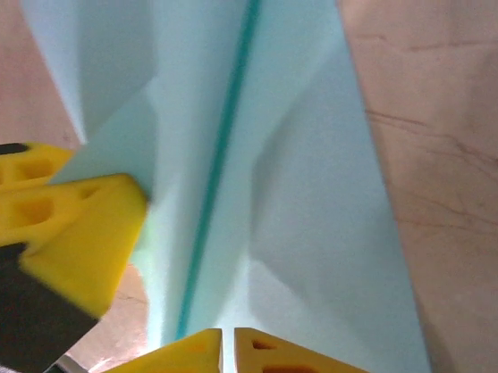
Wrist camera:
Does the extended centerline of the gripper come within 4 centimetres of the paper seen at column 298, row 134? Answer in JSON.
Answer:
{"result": false}
